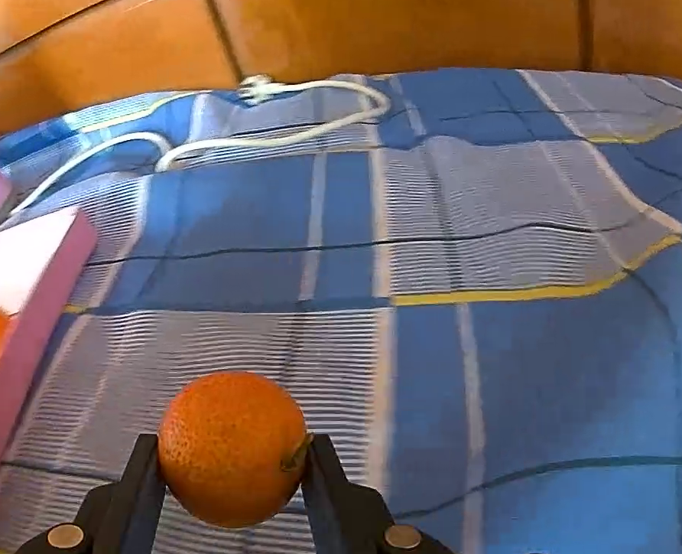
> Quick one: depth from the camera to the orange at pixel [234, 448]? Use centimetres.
Roughly 9.7cm
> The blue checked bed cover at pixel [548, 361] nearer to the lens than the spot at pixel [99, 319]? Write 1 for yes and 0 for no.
1
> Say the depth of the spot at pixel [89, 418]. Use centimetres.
Roughly 19.2cm
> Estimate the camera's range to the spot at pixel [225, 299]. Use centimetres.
Roughly 24.8cm
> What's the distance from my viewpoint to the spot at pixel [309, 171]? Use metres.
Roughly 0.325m
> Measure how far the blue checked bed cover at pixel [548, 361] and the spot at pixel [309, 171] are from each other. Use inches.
Roughly 8.1in
